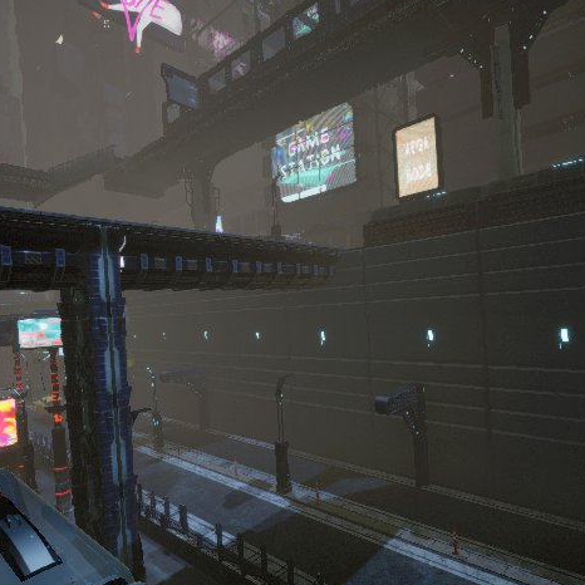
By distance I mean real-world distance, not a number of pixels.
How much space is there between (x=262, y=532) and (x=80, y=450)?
770 centimetres

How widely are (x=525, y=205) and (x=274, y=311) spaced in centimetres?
1525

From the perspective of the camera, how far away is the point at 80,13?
80.0 meters

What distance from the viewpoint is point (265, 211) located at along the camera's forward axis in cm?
4878

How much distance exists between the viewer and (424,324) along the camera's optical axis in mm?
19313

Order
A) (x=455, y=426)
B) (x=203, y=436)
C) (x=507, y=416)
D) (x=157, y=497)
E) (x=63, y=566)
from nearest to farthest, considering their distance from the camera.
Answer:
(x=63, y=566), (x=507, y=416), (x=455, y=426), (x=157, y=497), (x=203, y=436)

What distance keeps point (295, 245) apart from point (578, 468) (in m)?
15.3

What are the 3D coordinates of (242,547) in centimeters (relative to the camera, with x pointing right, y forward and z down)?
(-171, 1364, 894)

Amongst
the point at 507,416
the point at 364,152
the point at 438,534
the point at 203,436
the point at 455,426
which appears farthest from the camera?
the point at 364,152

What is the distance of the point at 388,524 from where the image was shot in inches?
621

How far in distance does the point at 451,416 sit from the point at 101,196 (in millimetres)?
69760

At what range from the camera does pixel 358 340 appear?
21941 mm

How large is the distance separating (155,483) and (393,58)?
27.5 meters

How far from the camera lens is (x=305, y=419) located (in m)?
24.6

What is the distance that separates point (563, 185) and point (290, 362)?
16752 mm

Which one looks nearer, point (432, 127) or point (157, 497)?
point (157, 497)

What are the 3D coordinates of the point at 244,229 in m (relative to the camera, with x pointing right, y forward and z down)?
(-5.99, 51.48, -7.86)

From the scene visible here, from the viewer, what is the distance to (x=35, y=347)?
746 inches

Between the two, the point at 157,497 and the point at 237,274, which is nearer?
the point at 237,274

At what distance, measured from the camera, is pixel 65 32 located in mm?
79289

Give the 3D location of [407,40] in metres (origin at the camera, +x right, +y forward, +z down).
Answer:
(6.33, 22.49, -13.69)

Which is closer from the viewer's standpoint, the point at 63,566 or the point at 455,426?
the point at 63,566

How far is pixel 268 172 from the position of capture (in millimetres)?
41744
